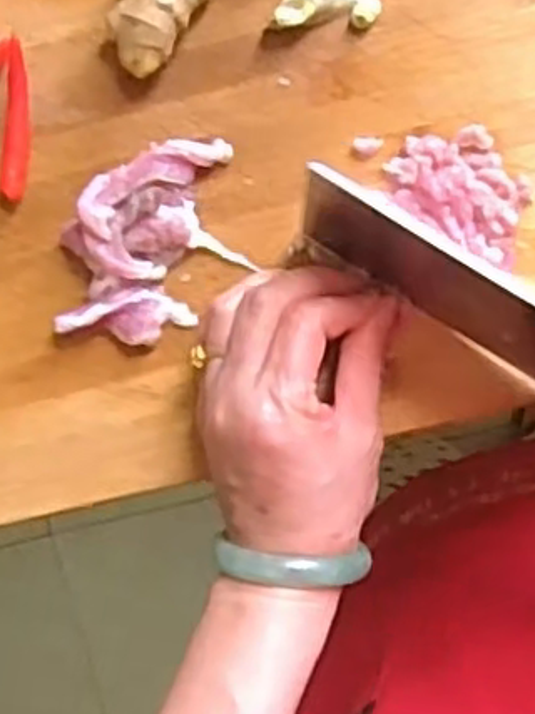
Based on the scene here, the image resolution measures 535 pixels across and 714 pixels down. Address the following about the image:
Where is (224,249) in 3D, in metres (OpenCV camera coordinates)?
(-0.019, -0.047, 0.447)

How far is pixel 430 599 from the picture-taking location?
54.6cm

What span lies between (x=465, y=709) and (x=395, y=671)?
0.075 m

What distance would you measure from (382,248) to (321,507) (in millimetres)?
113

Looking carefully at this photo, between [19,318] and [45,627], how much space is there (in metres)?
0.964

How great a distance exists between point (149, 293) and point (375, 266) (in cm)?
9.8

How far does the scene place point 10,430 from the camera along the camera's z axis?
462 millimetres

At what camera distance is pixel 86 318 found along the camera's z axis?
44.2cm

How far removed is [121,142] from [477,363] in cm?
18.1

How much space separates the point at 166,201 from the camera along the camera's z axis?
441mm

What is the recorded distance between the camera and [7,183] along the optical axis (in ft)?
1.461

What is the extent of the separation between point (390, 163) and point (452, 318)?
2.80 inches

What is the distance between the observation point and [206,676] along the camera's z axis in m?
0.391

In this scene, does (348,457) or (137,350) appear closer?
(348,457)

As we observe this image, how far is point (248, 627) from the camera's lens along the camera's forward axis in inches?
15.80

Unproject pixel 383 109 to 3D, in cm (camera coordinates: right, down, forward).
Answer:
(4.9, -10.5, 43.5)

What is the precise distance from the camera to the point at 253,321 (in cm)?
40.5

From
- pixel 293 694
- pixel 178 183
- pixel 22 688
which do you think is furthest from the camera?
pixel 22 688

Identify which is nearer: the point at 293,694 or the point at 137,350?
the point at 293,694

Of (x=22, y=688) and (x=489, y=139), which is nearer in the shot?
(x=489, y=139)

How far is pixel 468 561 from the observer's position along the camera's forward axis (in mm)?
565

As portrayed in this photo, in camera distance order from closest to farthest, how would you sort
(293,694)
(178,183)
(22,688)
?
1. (293,694)
2. (178,183)
3. (22,688)

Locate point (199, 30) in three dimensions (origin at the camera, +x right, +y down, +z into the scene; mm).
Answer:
(-29, -139, 436)
